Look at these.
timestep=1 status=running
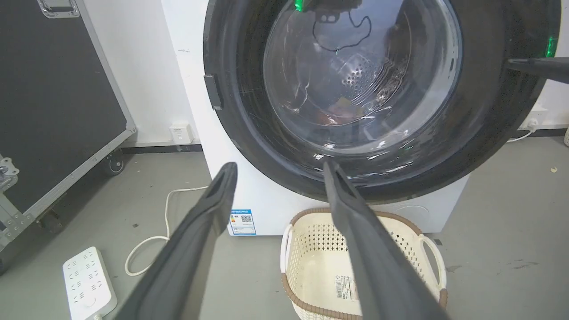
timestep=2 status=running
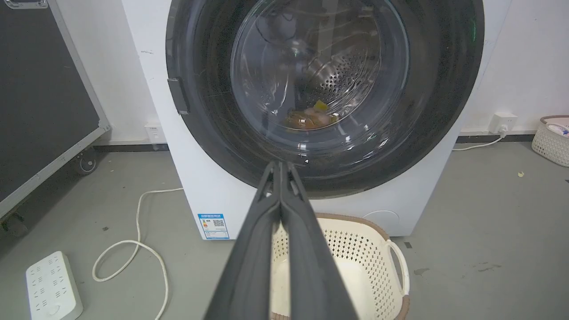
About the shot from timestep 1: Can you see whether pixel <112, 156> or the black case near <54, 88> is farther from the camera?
Pixel <112, 156>.
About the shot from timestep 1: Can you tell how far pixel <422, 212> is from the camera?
Its depth is about 0.560 metres.
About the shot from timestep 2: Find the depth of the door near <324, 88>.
About 0.435 metres from the camera.
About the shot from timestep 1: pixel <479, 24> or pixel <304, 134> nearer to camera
Pixel <479, 24> sits closer.
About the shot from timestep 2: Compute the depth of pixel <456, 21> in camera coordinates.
0.299 metres from the camera.
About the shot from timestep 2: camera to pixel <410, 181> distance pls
It's roughly 0.508 metres from the lens.
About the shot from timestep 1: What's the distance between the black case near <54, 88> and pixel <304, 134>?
Estimated: 0.896 metres.
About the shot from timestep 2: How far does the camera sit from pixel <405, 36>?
Its depth is about 0.352 metres.
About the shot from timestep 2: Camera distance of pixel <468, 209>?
Somewhere near 0.729 metres.
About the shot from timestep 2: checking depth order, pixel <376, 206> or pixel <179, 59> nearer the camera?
Going with pixel <179, 59>.
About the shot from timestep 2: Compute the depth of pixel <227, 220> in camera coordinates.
0.587 metres from the camera.
